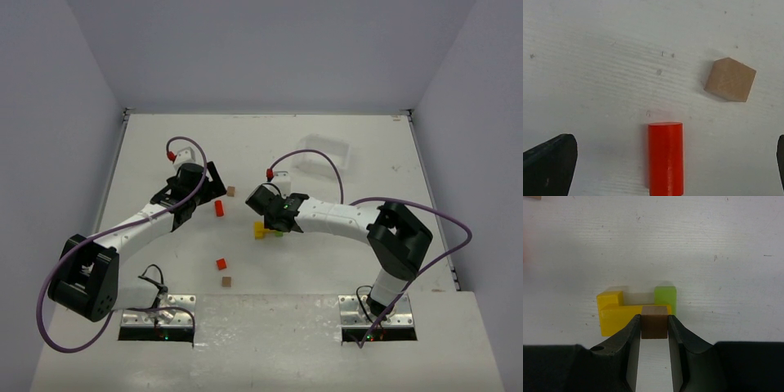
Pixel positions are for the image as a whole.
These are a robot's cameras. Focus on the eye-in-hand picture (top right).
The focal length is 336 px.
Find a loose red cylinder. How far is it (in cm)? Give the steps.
Position in the image: (665, 161)
Edges: (647, 160), (683, 160)
Size in pixels = 683 - 647 = 36 px
Real size ≈ 2.4 cm
Depth = focal length · real size / size in pixels = 336 · 2.4 / 36 = 22.4 cm
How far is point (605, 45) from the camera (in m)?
0.230
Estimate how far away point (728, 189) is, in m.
0.262
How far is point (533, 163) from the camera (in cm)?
11.0
